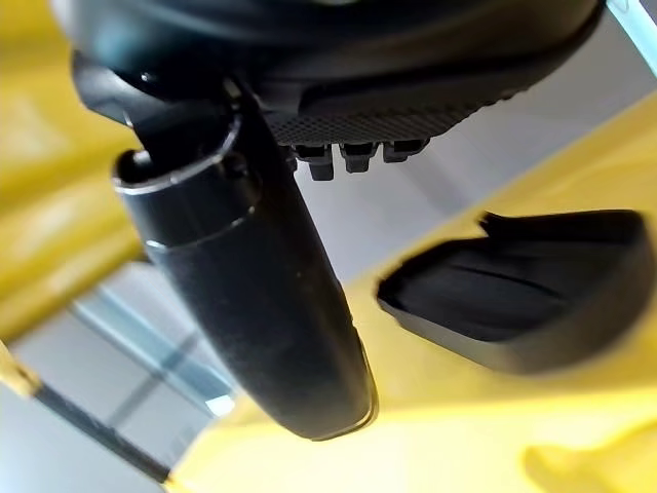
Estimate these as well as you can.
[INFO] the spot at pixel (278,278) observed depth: 2.6 inches
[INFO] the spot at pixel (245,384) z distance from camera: 3.3 inches
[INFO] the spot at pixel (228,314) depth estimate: 2.7 inches
